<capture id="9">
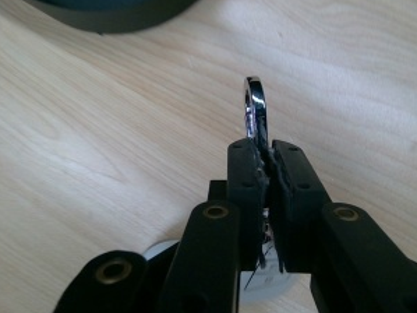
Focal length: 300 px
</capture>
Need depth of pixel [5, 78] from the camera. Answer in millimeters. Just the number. 200
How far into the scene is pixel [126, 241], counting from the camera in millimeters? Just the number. 189
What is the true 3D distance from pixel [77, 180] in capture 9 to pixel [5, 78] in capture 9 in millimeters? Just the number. 78
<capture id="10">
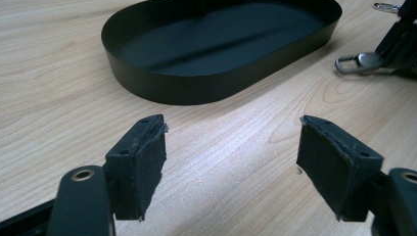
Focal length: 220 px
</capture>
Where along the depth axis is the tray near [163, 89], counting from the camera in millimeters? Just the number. 173
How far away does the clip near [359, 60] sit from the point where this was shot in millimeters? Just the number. 220
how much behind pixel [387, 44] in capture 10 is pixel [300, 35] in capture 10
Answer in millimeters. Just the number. 61
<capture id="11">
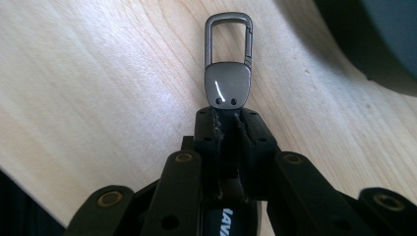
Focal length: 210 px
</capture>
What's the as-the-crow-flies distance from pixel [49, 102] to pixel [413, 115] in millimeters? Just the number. 198
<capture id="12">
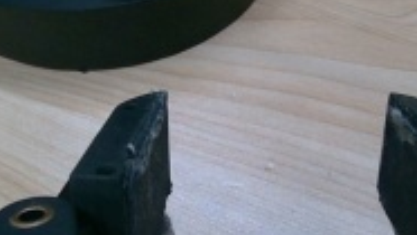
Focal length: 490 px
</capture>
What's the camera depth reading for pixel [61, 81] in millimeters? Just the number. 192
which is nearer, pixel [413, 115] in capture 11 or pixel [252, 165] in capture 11 pixel [252, 165] in capture 11
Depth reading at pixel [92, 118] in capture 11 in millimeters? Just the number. 119
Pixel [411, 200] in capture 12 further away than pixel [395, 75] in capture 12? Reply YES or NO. NO
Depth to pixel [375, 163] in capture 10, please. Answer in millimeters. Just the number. 65
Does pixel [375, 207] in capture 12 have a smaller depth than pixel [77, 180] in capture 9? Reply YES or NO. YES
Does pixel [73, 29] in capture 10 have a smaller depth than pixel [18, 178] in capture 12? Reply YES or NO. NO
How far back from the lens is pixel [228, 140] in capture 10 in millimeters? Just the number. 164
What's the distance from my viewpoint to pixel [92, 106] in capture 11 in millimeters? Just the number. 117
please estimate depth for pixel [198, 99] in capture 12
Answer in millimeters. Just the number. 182
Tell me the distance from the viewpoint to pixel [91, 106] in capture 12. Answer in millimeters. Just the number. 184
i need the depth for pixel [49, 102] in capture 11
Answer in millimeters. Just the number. 117
